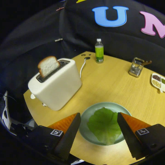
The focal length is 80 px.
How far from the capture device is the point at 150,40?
28.1 centimetres

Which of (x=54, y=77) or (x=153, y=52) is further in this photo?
(x=153, y=52)

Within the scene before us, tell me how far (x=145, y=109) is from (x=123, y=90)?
160 mm

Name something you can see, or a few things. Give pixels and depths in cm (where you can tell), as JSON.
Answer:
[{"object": "white cable", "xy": [82, 66]}, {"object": "green label", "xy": [99, 50], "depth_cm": 48.2}, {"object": "round pale plate", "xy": [84, 119], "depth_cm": 25.1}, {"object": "white toaster", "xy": [56, 88], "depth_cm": 26.3}, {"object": "metal holder", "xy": [136, 67], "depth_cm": 37.1}]

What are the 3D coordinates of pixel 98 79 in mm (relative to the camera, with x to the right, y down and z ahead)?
(94, -21, 432)

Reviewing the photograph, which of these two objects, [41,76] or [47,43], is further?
[47,43]

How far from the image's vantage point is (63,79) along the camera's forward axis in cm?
27.9

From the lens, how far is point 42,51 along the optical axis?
31.56 inches

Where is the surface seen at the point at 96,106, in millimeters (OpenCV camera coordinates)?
(50, 105, 274)

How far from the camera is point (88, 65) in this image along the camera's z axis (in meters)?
0.572

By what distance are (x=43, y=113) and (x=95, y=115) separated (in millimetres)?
271

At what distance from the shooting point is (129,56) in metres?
0.520

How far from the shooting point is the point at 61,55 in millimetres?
984

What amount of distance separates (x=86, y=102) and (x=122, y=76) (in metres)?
0.284

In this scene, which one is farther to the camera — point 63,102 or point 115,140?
point 63,102

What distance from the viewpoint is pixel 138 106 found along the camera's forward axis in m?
0.253

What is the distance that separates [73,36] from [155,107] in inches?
42.54

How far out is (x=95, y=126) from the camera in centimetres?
21.6
